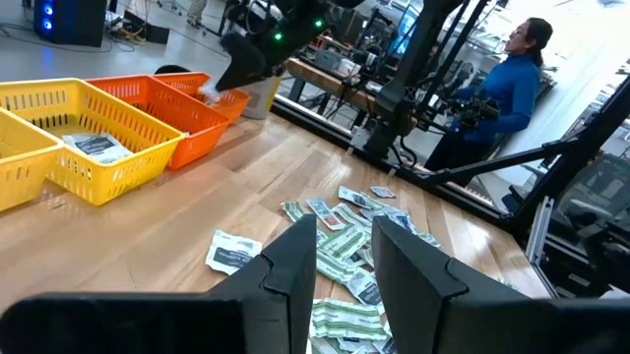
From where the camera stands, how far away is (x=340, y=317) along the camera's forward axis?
0.299 metres

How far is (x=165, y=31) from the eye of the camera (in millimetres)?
4342

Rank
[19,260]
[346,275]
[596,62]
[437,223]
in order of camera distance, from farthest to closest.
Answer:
[596,62], [437,223], [346,275], [19,260]

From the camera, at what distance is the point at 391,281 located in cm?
8.5

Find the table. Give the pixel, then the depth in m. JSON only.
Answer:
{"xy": [221, 192], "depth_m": 0.402}

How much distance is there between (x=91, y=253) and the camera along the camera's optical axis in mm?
254

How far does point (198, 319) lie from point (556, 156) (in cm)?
83.1

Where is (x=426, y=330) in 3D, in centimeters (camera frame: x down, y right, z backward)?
(3.1, 2.3, -6.6)

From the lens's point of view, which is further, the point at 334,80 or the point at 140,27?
the point at 140,27

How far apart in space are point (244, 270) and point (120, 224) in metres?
0.280

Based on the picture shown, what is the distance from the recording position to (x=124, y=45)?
12.078 ft

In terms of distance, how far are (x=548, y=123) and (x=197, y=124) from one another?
429.2cm

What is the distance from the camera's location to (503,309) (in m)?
0.043

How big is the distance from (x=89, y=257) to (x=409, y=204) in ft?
1.740

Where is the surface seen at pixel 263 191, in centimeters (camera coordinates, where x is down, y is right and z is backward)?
(1.5, -7.5, -44.5)

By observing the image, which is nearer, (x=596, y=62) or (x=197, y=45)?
(x=596, y=62)

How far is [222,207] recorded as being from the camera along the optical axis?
0.376 meters

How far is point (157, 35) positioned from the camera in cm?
422.3
